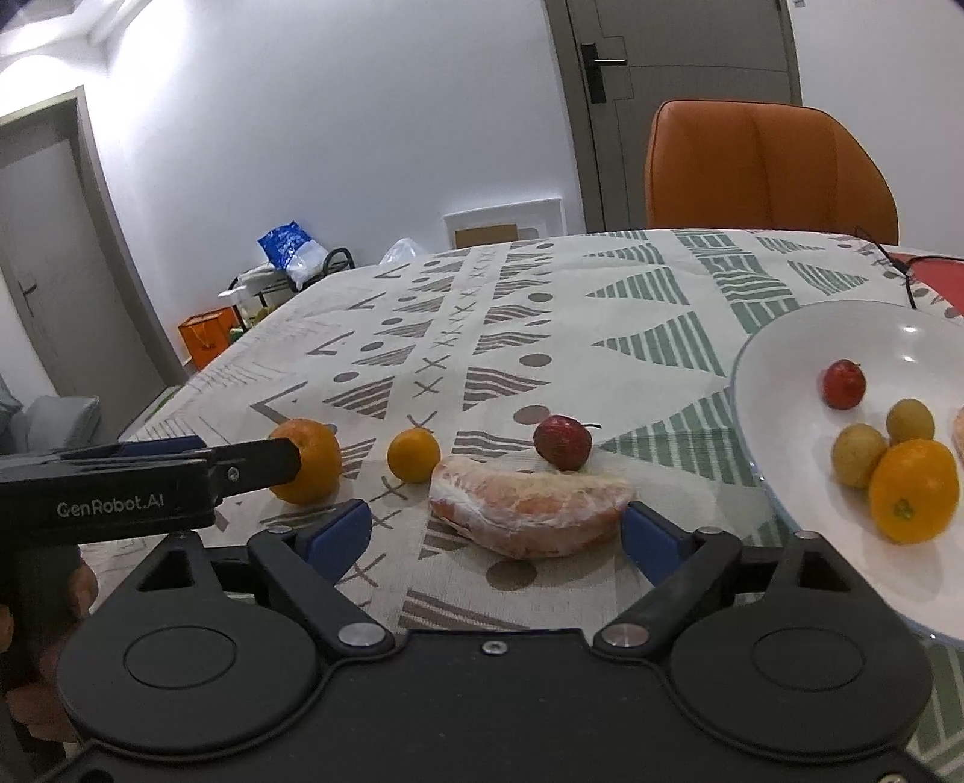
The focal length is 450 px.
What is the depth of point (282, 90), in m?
1.396
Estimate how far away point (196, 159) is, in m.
1.620
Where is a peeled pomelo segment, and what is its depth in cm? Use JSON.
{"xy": [531, 508], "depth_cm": 15.7}
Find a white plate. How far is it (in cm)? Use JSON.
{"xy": [778, 356], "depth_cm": 17.9}
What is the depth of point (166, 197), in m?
1.755
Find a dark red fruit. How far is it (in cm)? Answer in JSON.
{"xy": [562, 441], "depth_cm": 18.5}
